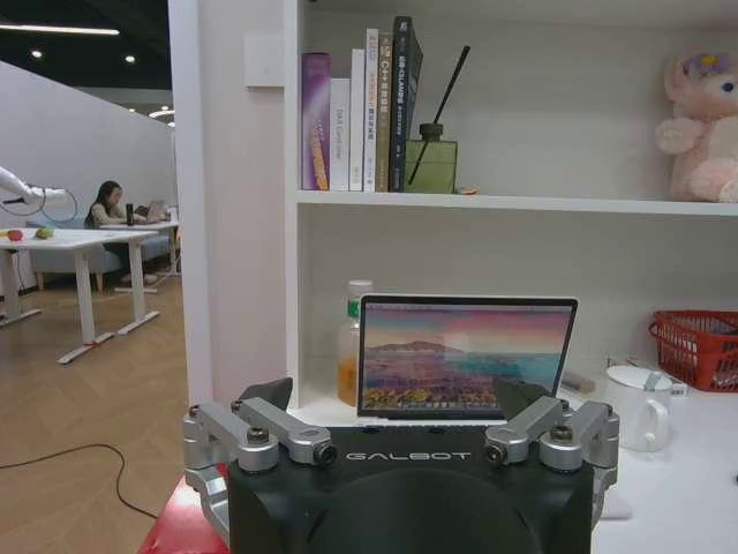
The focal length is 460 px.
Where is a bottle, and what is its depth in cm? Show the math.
Pixel: (341, 383)
Opposite edges: (342, 400), (359, 280)
Size in the image = √((359 - 342)² + (400 - 280)²) = 121 px
True size ≈ 20.6 cm
Depth = focal length × true size / size in the image = 460 × 20.6 / 121 = 78.3 cm
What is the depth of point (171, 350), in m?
3.08
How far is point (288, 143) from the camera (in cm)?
64.6
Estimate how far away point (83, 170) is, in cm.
526.3
